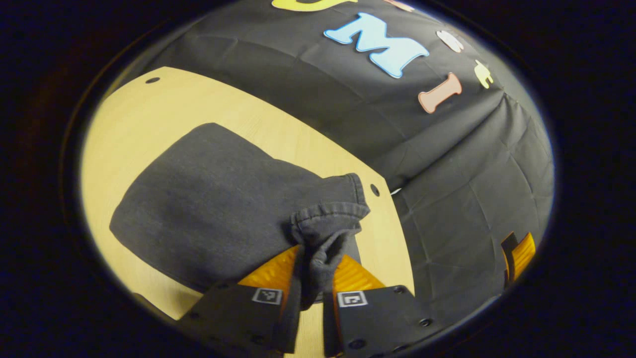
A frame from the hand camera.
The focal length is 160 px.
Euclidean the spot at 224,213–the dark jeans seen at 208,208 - 16 millimeters
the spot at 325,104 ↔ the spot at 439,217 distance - 811 millimeters
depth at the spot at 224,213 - 118 millimeters
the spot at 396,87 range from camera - 461 millimeters
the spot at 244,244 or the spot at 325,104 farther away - The spot at 325,104
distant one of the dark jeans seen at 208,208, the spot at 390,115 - The spot at 390,115
